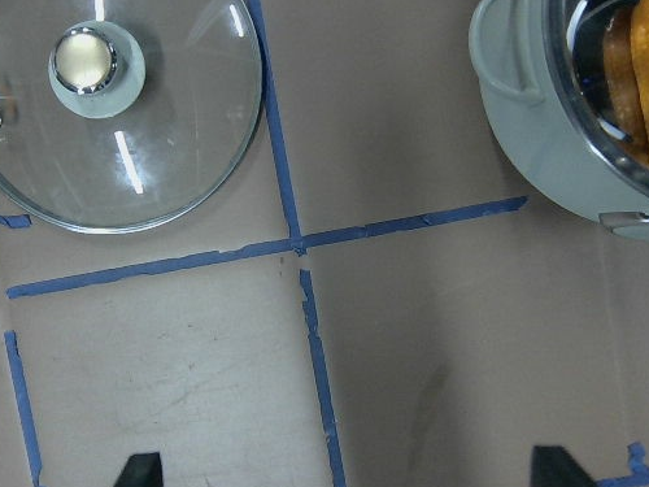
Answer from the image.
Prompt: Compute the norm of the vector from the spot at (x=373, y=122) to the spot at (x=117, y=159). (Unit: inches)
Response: About 8.0 inches

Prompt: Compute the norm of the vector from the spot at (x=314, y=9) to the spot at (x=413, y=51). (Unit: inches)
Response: About 3.3 inches

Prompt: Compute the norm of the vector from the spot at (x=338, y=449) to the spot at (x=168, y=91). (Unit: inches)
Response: About 12.4 inches

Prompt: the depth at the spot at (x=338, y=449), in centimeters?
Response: About 48.4 centimeters

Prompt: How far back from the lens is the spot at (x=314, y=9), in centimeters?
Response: About 46.5 centimeters

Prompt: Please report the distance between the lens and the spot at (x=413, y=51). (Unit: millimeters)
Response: About 470 millimeters

